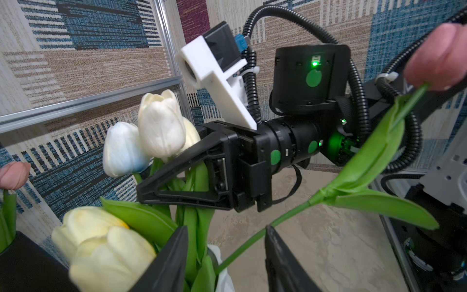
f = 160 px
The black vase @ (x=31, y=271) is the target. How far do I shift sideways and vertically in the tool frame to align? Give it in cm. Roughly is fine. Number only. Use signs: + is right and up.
(-32, -22)

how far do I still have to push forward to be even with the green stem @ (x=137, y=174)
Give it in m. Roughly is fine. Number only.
0.05

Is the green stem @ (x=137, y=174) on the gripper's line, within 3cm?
no

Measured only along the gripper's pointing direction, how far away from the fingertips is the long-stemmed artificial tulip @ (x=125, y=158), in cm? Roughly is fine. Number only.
4

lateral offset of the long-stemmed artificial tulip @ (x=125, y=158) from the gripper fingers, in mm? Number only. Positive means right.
-72

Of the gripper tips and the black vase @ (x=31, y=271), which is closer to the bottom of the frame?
the black vase @ (x=31, y=271)

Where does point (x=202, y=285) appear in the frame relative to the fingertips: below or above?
below

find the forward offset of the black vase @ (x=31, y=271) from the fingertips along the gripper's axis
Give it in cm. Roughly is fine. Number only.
10

